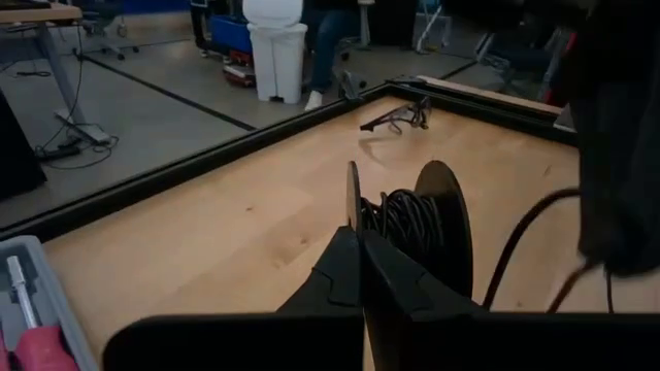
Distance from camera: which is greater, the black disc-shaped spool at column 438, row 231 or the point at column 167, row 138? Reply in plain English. The point at column 167, row 138, it's more distant.
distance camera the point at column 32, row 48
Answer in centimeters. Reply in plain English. The point at column 32, row 48 sits about 188.5 cm away.
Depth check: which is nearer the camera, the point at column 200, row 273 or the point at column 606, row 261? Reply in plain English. That's the point at column 606, row 261.
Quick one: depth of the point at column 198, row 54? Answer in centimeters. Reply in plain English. The depth is 403.4 cm.
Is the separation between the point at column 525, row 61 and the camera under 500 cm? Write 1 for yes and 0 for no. 1
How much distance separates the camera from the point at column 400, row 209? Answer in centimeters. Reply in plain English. That's 14.1 cm.
